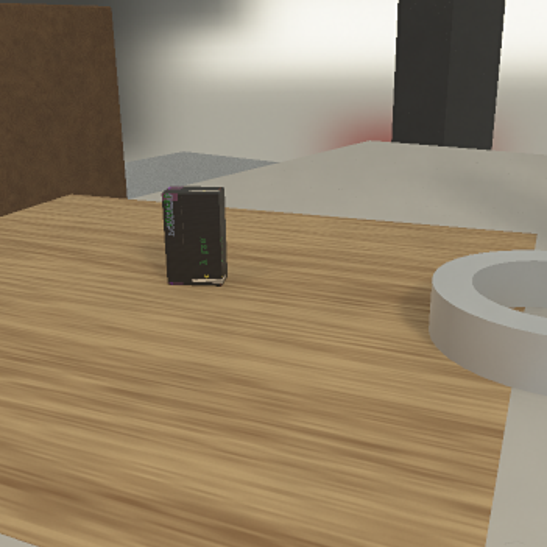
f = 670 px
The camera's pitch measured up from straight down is 71°.
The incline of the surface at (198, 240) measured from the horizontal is 90°.
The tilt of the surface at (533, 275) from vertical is 0°.
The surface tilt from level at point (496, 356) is 90°.
